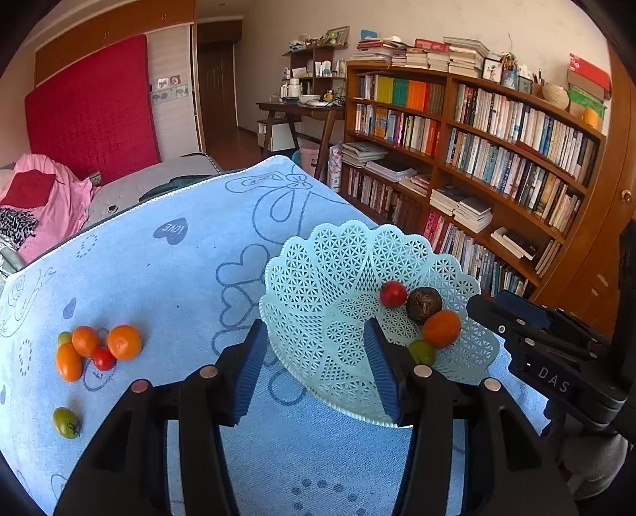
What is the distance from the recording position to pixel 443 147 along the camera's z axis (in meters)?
1.073

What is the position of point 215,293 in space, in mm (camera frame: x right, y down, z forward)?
(-114, 35, 261)

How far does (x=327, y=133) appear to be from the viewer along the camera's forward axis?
63.08 inches

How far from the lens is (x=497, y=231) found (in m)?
1.038

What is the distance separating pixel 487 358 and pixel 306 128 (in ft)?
9.220

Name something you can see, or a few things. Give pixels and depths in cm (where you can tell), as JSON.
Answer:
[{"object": "dark brown fruit", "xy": [423, 305], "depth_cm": 22.3}, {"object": "blue towel", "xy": [166, 285], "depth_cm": 26.3}, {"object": "pale green lattice basket", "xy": [318, 285], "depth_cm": 24.9}, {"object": "red tomato", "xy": [392, 294], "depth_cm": 24.3}, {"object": "green tomato", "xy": [65, 423]}]

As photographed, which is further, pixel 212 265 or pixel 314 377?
pixel 212 265

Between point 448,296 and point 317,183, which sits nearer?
point 448,296

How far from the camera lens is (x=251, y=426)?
0.532 feet

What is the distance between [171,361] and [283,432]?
0.127 metres

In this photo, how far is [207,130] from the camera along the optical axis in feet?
14.036

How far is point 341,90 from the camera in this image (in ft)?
5.822

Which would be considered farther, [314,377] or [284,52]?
[284,52]

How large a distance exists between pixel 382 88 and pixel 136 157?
2.622 metres

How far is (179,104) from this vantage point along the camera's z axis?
228.5 centimetres

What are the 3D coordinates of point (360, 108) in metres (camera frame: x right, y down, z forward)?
(0.324, -1.105, 1.491)

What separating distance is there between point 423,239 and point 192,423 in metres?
0.272

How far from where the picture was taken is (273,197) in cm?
40.3
